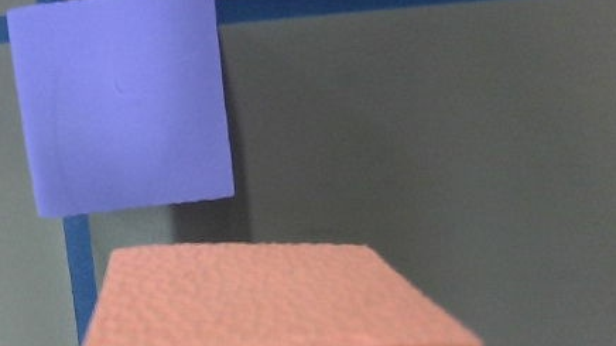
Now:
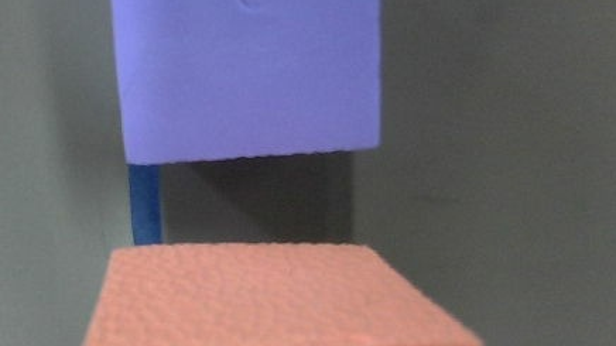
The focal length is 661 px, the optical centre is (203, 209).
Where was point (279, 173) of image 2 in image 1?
[187, 215]
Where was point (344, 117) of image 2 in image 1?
[203, 173]
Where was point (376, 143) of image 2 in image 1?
[233, 193]
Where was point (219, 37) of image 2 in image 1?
[102, 117]
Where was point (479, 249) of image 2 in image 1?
hidden
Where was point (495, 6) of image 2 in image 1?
[352, 71]
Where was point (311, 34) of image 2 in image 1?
[172, 112]
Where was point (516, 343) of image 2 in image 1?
out of view
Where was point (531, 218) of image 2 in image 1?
[402, 242]
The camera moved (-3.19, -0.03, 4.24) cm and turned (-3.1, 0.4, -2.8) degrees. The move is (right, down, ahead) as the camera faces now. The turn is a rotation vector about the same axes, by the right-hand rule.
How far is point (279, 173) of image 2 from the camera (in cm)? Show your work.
In image 1: (187, 215)
Lens distortion: small
With the camera's turn undone = (187, 215) rotated by (3.1, -0.4, 2.8) degrees = (183, 178)
Shift in x = 183 - 279 = -96 px
Pixels from centre = 183 - 203 = -20 px
Depth = (focal length × move right - pixels from centre × move ahead) / shift = (661 × (-3.19) - (-20) × 4.24) / (-96) = (-2108.59 - (-84.8)) / (-96) = -2023.79 / (-96) = 21.1 cm
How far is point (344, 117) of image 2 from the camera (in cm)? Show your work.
In image 1: (203, 173)
Lens distortion: small
With the camera's turn undone = (203, 173) rotated by (3.1, -0.4, 2.8) degrees = (201, 137)
Shift in x = 201 - 344 = -143 px
Pixels from centre = 201 - 203 = -2 px
Depth = (focal length × move right - pixels from centre × move ahead) / shift = (661 × (-3.19) - (-2) × 4.24) / (-143) = (-2108.59 - (-8.48)) / (-143) = -2100.11 / (-143) = 14.7 cm
